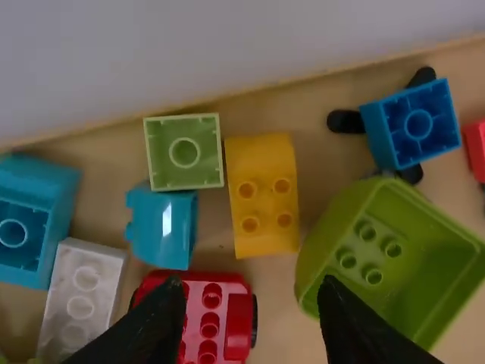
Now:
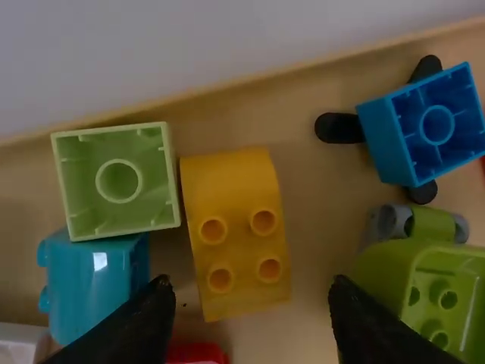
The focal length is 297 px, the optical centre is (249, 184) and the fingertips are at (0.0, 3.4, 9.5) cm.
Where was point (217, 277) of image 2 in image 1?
[247, 224]
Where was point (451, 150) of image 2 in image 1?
[430, 143]
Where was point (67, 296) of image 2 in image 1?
[147, 228]
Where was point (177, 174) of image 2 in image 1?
[222, 150]
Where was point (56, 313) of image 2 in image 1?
[137, 241]
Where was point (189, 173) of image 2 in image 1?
[231, 150]
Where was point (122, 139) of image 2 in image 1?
[188, 124]
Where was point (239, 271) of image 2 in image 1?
[263, 221]
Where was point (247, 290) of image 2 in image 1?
[268, 235]
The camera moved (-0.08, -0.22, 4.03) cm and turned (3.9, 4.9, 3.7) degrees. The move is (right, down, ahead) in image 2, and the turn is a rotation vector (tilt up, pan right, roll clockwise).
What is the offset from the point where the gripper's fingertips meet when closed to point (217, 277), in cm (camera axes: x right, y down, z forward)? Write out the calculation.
Same point in image 1: (247, 224)
Lens distortion: small
Corrected for the turn = (247, 224) rotated by (-3.9, -4.9, -3.7) degrees = (225, 246)
Disparity in y = 246 - 277 = -31 px
Pixels from centre = 246 - 184 = 62 px
Depth = (focal length * move down - pixels from centre * move ahead) / disparity = (297 * (-0.22) - 62 * 4.03) / (-31) = (-65.34 - 249.86) / (-31) = -315.2 / (-31) = 10.2 cm
Right of the camera = (x - centre x) * depth / focal length = (217 - 249) * 10.2 / 297 = -1.1 cm
Down from the camera = (y - centre y) * depth / focal length = (277 - 184) * 10.2 / 297 = 3.2 cm
Offset = (right, down, depth) - fingertips = (-1.1, 3.2, 10.2) - (0.0, 3.4, 9.5) = (-1.1, -0.2, 0.7) cm
Would the fingertips close on that exact spot? maybe
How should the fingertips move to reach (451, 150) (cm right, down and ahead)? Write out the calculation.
Same point in image 1: (430, 143)
Lens distortion: small
Corrected for the turn = (430, 143) rotated by (-3.9, -4.9, -3.7) degrees = (393, 155)
Disparity in x = 393 - 451 = -58 px
Pixels from centre = 393 - 249 = 144 px
Depth = (focal length * move right - pixels from centre * move ahead) / disparity = (297 * (-0.08) - 144 * 4.03) / (-58) = (-23.76 - 580.32) / (-58) = -604.08 / (-58) = 10.4 cm
Right of the camera = (x - centre x) * depth / focal length = (451 - 249) * 10.4 / 297 = 7.1 cm
Down from the camera = (y - centre y) * depth / focal length = (150 - 184) * 10.4 / 297 = -1.2 cm
Offset = (right, down, depth) - fingertips = (7.1, -1.2, 10.4) - (0.0, 3.4, 9.5) = (7.1, -4.6, 0.9) cm
Would the fingertips close on that exact spot? no
